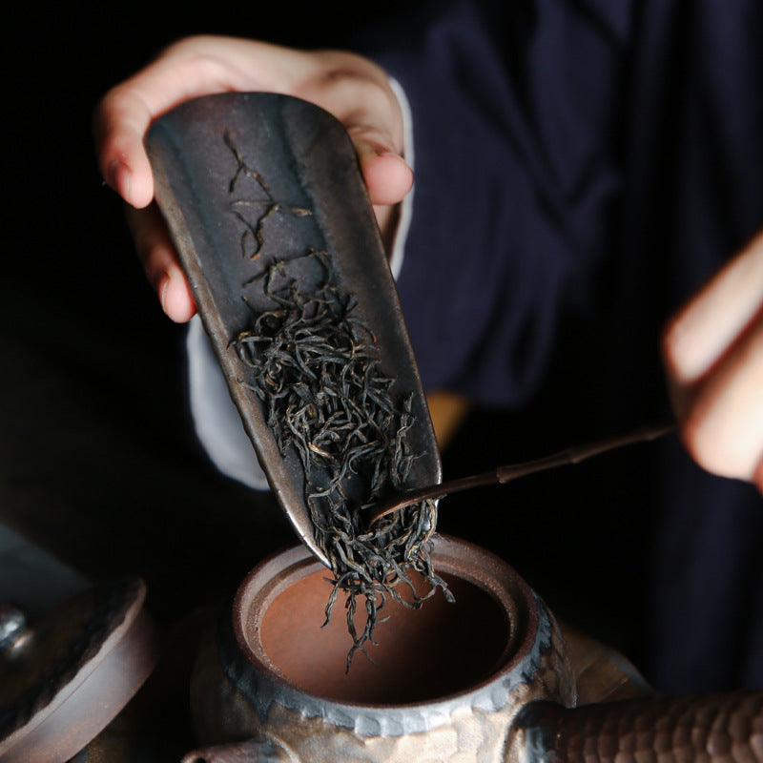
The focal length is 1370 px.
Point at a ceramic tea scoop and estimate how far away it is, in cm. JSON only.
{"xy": [276, 254], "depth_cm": 42.7}
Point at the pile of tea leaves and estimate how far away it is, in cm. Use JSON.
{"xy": [342, 442], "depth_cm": 41.0}
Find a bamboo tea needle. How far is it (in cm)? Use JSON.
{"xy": [521, 468], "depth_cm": 32.1}
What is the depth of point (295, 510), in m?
0.39
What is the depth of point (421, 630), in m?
0.41
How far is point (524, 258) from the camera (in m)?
0.52
